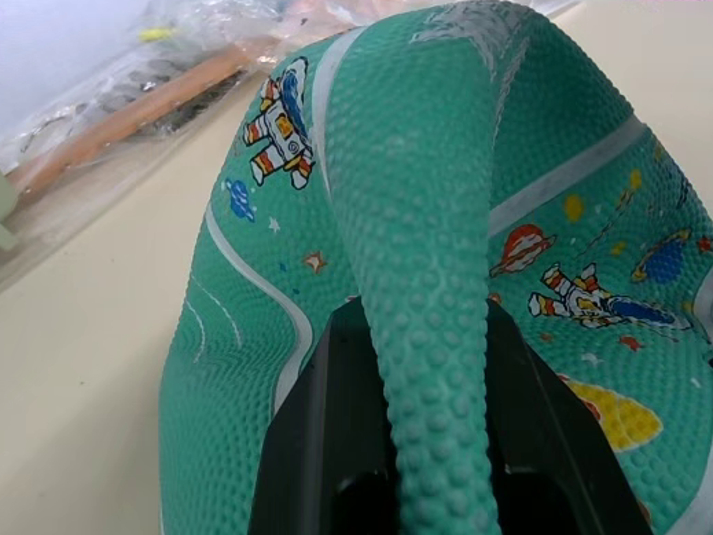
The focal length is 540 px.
Give me the range from the camera to the spot at pixel (204, 4).

538 millimeters

How far is the spot at pixel (335, 197) from where the picture was taken?

77 millimeters

Say how far the spot at pixel (81, 4) is from the spot at pixel (335, 197).

662 millimeters

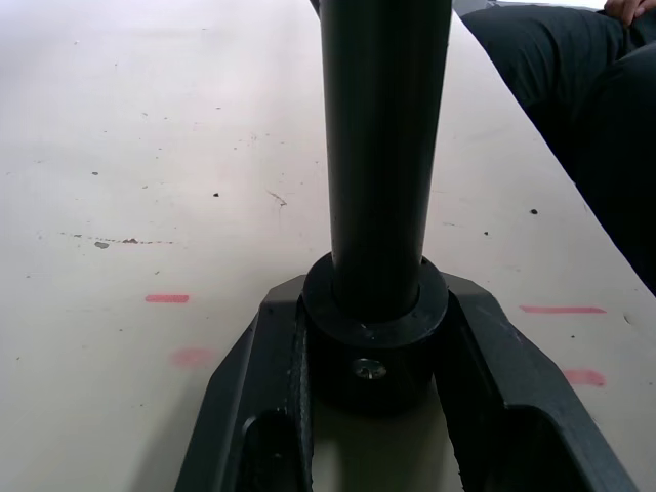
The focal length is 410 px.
Give me the range from the camera to the spot at pixel (217, 262).

118 millimeters

How far is the spot at pixel (354, 232) from where the picture was taken?

65 millimeters

Say how far the spot at pixel (188, 244) is from the spot at pixel (344, 169).

78 millimeters

